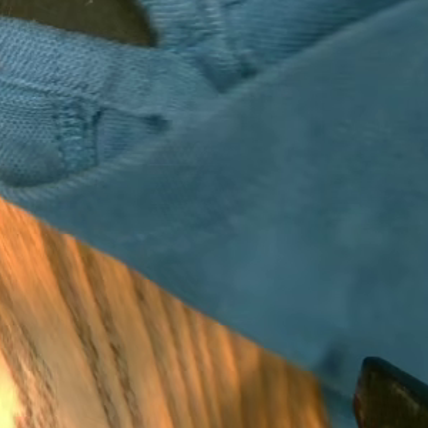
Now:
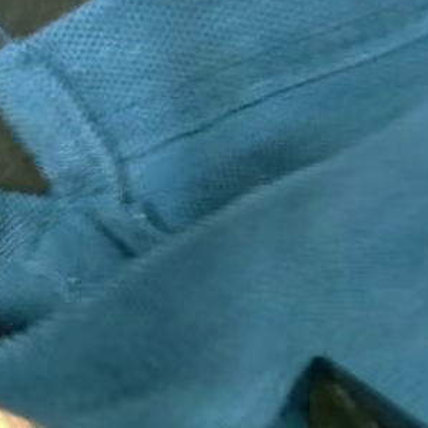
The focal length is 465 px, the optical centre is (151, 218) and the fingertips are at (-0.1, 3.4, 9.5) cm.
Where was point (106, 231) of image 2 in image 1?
[208, 76]
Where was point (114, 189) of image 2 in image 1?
[221, 30]
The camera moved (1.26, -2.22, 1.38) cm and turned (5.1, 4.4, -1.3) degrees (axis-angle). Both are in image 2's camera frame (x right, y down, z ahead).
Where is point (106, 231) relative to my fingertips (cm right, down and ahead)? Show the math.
Match in image 1: (208, 76)
Lens distortion: small
Without the rotation = (208, 76) rotated by (-5.1, -4.4, 1.3) degrees = (174, 122)
Parallax in y = 122 - 231 = -109 px
Pixels from centre = 122 - 218 = -96 px
Depth = (focal length × move down - pixels from centre × move ahead) / parallax = (465 × (-2.22) - (-96) × 1.38) / (-109) = (-1032.3 - (-132.48)) / (-109) = -899.82 / (-109) = 8.3 cm
Right of the camera = (x - centre x) × depth / focal length = (106 - 151) × 8.3 / 465 = -0.8 cm
Down from the camera = (y - centre y) × depth / focal length = (231 - 218) × 8.3 / 465 = 0.2 cm
From the fingertips = (right, down, depth) - fingertips = (-0.8, 0.2, 8.3) - (-0.1, 3.4, 9.5) = (-0.7, -3.2, -1.2) cm
Would the fingertips close on that exact spot? no
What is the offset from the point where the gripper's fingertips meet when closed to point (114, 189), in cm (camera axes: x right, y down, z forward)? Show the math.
Match in image 1: (221, 30)
Lens distortion: small
Without the rotation = (221, 30) rotated by (-5.1, -4.4, 1.3) degrees = (187, 79)
Parallax in y = 79 - 189 = -110 px
Pixels from centre = 79 - 218 = -139 px
Depth = (focal length × move down - pixels from centre × move ahead) / parallax = (465 × (-2.22) - (-139) × 1.38) / (-110) = (-1032.3 - (-191.82)) / (-110) = -840.48 / (-110) = 7.6 cm
Right of the camera = (x - centre x) × depth / focal length = (114 - 151) × 7.6 / 465 = -0.6 cm
Down from the camera = (y - centre y) × depth / focal length = (189 - 218) × 7.6 / 465 = -0.5 cm
From the fingertips = (right, down, depth) - fingertips = (-0.6, -0.5, 7.6) - (-0.1, 3.4, 9.5) = (-0.5, -3.9, -1.9) cm
Would the fingertips close on that exact spot? no
